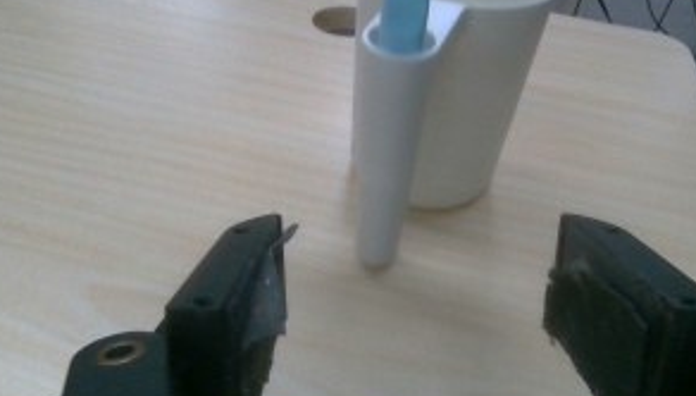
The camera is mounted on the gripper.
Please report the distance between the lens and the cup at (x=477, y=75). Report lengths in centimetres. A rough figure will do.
roughly 19 centimetres
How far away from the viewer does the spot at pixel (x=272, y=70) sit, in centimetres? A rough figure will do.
roughly 32 centimetres
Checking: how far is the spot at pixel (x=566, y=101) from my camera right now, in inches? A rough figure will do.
roughly 12 inches
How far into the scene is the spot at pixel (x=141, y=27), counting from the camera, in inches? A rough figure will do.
roughly 14 inches
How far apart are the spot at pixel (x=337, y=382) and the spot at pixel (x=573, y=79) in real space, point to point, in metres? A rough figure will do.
roughly 0.26 metres
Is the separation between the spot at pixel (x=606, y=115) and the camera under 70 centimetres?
yes
